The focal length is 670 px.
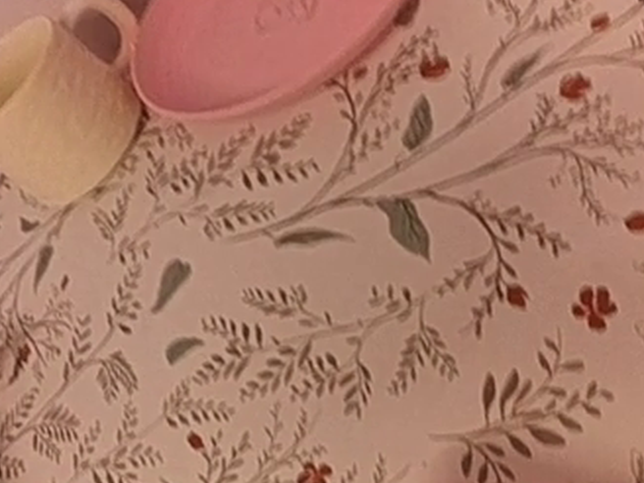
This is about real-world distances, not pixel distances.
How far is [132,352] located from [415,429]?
15.9cm

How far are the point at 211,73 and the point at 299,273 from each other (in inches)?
6.31

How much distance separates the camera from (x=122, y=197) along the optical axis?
0.393 metres

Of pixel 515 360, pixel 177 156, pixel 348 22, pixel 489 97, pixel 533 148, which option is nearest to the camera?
pixel 515 360

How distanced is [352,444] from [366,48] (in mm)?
198

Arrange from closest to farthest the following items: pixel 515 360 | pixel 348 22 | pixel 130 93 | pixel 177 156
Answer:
pixel 515 360 < pixel 348 22 < pixel 177 156 < pixel 130 93

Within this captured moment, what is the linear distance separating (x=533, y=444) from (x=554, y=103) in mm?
151

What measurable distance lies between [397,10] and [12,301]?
0.297 meters

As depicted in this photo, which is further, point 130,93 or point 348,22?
point 130,93

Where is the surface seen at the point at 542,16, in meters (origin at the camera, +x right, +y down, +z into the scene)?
(0.109, -0.112, 0.308)

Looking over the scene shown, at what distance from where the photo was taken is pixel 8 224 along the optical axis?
446 millimetres

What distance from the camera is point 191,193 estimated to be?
1.200ft

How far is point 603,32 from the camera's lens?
28.7 centimetres

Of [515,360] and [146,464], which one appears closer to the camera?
[515,360]

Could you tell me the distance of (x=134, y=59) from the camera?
40.7 centimetres

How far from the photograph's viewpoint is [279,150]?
1.144ft

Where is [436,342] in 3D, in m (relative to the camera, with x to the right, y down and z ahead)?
(0.045, 0.040, 0.259)

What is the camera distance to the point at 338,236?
305 mm

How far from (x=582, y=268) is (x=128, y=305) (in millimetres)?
231

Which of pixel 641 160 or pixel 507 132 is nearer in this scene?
pixel 641 160

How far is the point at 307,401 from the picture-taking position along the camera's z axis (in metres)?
0.275

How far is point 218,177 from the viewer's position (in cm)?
36.1

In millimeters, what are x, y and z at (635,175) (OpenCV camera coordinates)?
(126, -26, 249)
